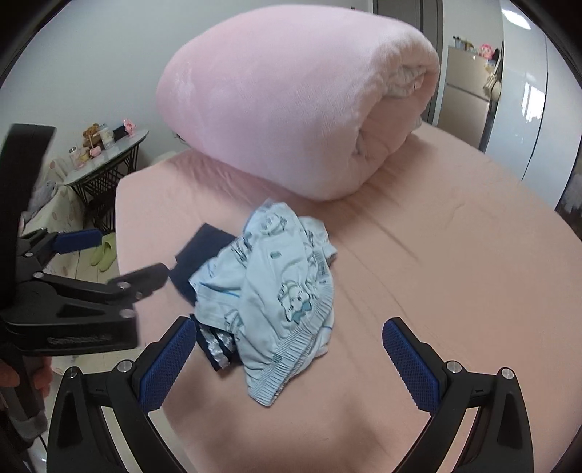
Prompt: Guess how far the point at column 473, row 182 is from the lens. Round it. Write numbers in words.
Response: forty-seven centimetres

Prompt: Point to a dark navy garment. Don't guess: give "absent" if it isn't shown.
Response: column 204, row 244

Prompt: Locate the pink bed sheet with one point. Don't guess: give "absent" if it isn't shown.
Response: column 437, row 277

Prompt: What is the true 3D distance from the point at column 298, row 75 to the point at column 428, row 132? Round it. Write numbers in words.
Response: eighty-six centimetres

